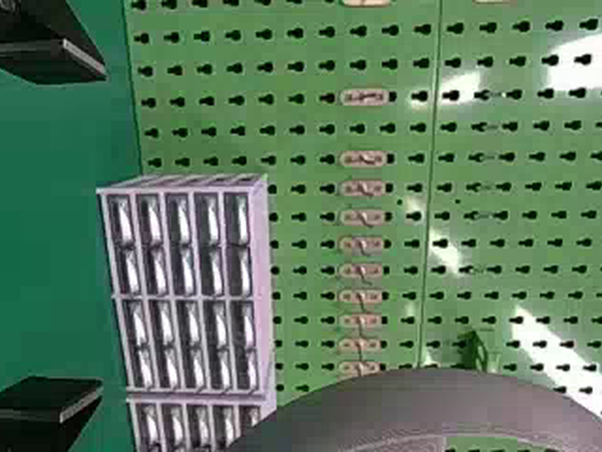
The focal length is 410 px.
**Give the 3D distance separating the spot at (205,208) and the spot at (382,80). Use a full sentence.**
Measured point to point, the spot at (205,208) and the spot at (382,80) are 0.347 m apart.

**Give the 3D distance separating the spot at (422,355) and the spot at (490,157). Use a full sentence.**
Measured point to point, the spot at (422,355) and the spot at (490,157) are 0.383 m apart.

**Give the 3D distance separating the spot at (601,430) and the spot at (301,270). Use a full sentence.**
Measured point to point, the spot at (601,430) and the spot at (301,270) are 0.581 m apart.

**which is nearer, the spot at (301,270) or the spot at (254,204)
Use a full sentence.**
Between the spot at (301,270) and the spot at (254,204), the one closer to the camera is the spot at (254,204).

